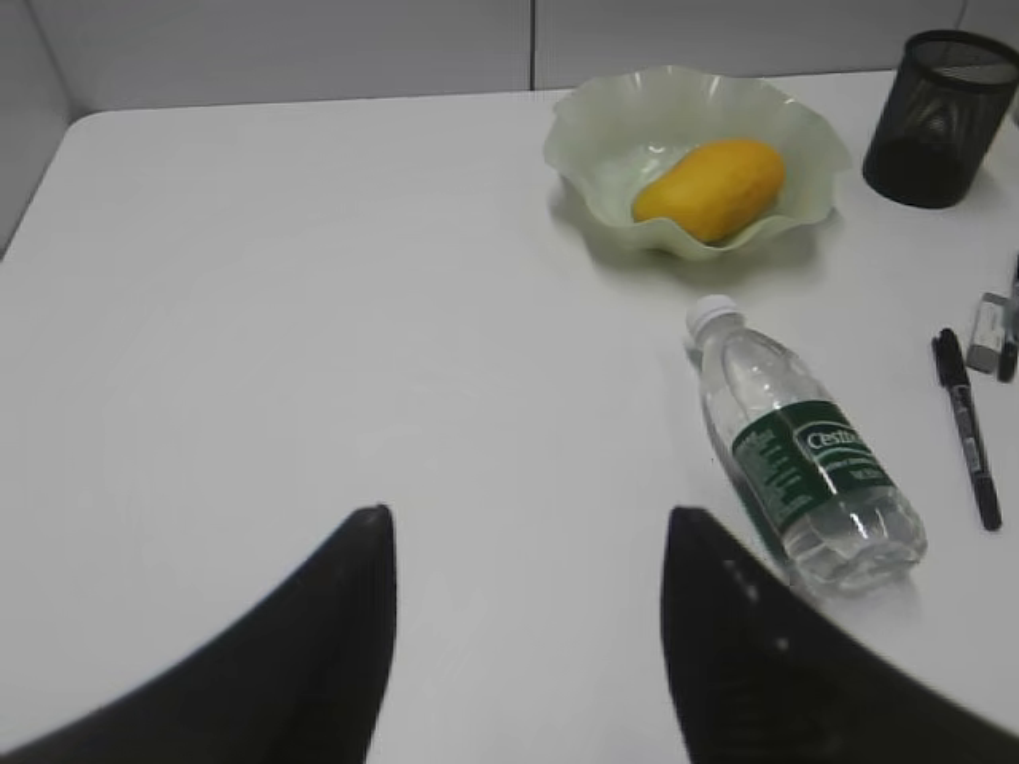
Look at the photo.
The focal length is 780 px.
the bottle width (real) (centimeters) = 5.6
est. length of the bottle (centimeters) = 17.5
the bottle depth from viewpoint (centimeters) = 35.1
